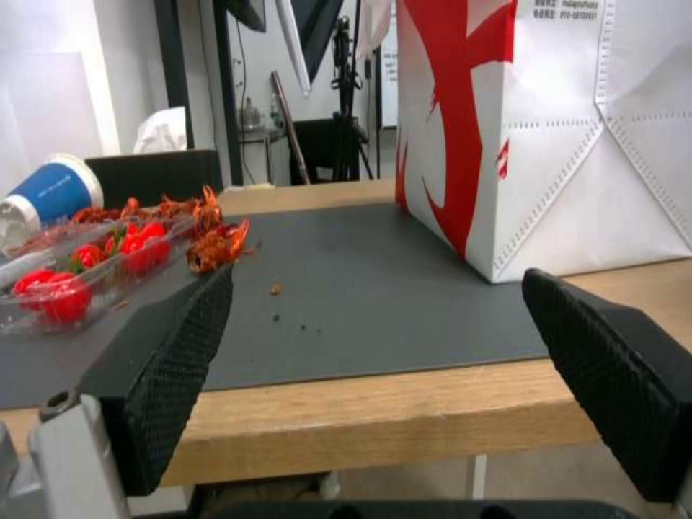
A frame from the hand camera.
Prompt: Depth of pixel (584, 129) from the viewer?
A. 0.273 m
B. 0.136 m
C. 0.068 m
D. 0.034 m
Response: A.

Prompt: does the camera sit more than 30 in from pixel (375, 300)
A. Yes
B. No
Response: B.

